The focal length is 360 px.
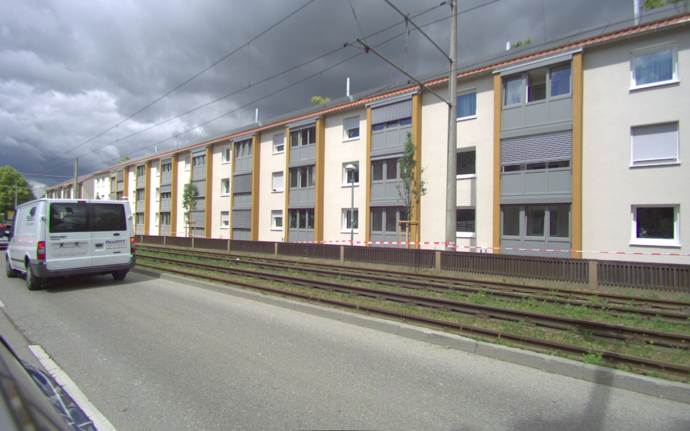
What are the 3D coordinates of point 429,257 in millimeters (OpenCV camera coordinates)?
(2878, 1352, 11450)

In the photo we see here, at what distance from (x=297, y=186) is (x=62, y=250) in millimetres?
16251

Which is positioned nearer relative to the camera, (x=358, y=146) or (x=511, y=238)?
(x=511, y=238)

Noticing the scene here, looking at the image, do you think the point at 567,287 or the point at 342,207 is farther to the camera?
the point at 342,207

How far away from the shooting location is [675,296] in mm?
7712

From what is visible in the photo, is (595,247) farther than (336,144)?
No

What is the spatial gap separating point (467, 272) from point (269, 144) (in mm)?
18923

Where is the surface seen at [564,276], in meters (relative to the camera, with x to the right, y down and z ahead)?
(5.68, 1.51, 9.05)

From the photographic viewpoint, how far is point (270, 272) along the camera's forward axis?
12.4m

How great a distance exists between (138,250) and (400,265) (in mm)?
7791

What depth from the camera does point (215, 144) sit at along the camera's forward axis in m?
29.9

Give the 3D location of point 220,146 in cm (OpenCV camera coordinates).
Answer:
(-1014, -559, 3047)

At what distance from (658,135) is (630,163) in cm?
116

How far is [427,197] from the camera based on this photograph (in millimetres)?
17535

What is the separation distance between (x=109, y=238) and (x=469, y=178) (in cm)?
1390

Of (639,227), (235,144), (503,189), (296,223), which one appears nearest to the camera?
(639,227)

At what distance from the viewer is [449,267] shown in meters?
11.0

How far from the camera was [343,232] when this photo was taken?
2132 centimetres

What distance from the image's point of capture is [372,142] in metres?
19.4

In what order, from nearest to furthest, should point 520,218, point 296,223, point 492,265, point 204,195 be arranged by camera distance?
point 492,265 < point 520,218 < point 296,223 < point 204,195

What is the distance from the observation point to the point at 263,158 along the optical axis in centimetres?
2640

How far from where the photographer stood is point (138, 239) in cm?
863

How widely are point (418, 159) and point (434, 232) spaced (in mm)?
3603
